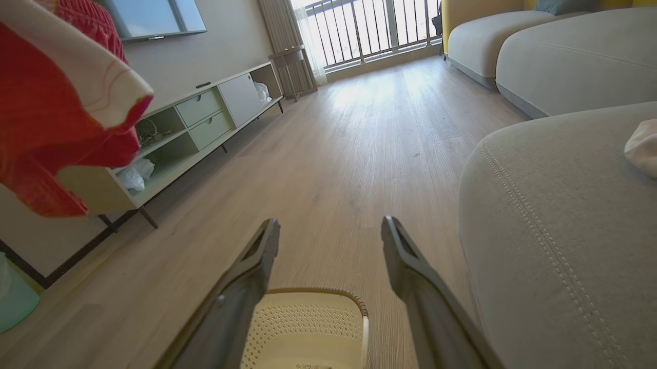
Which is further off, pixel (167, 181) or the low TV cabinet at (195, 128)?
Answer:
the low TV cabinet at (195, 128)
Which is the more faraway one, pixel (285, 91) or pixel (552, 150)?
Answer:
pixel (285, 91)
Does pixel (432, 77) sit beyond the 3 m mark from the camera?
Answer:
nope
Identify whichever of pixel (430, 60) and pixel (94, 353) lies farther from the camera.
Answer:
pixel (430, 60)
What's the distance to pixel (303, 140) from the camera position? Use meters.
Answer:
1.76 m
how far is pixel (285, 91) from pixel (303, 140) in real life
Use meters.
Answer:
1.74 m
